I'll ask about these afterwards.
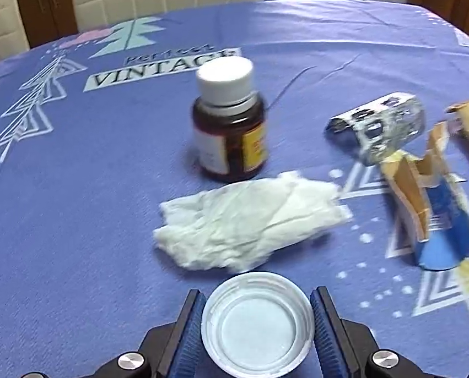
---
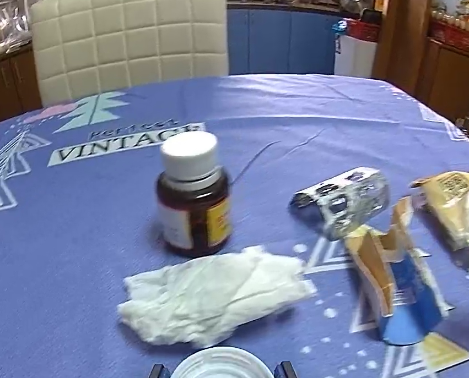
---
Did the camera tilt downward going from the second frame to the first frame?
yes
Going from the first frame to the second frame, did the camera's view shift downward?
no
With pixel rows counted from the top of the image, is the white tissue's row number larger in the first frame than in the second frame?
no
